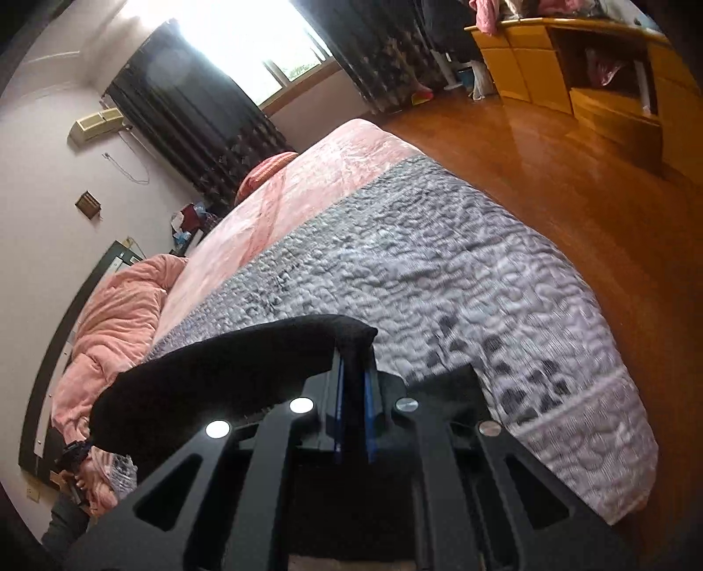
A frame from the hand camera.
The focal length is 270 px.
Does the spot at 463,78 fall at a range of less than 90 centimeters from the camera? No
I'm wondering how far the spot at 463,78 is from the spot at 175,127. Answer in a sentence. Taking depth into account, the spot at 175,127 and the spot at 463,78 are 322.1 centimeters apart.
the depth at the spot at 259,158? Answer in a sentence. The spot at 259,158 is at a depth of 274.1 centimeters.
